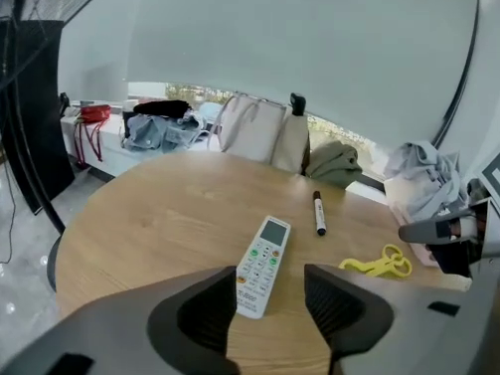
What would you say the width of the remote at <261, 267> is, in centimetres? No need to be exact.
5 cm
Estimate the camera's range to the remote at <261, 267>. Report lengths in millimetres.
164 mm
